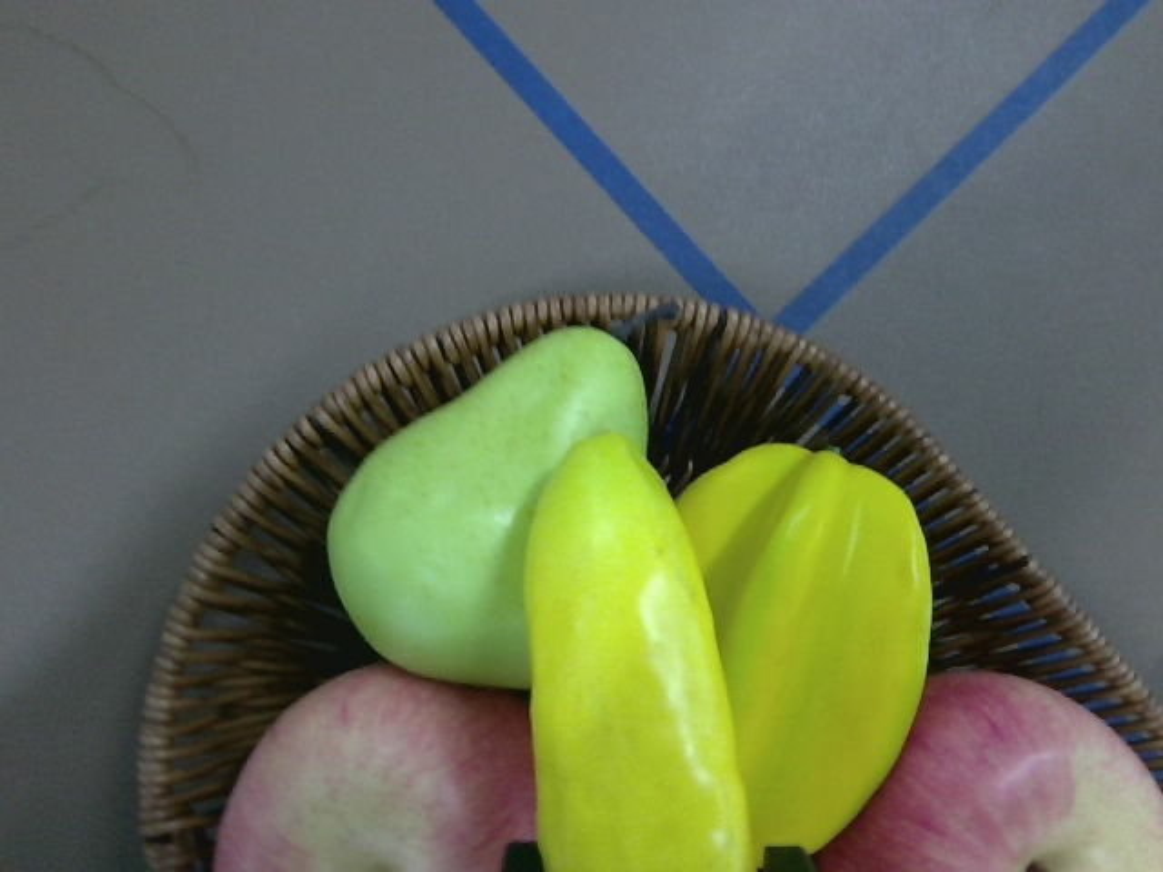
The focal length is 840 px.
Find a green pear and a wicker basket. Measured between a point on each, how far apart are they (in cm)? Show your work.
Green pear: at (409, 573), depth ~ 18.2 cm
Wicker basket: at (257, 625), depth ~ 22.4 cm
Offset across the image ~ 5.4 cm
Depth offset = 22.4 - 18.2 = 4.2 cm
Total distance = sqrt(offset across the image**2 + depth offset**2) = sqrt(5.4**2 + 4.2**2) = 6.8 cm
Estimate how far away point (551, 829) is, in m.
0.14
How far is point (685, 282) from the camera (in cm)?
26.6
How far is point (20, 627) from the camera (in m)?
0.24
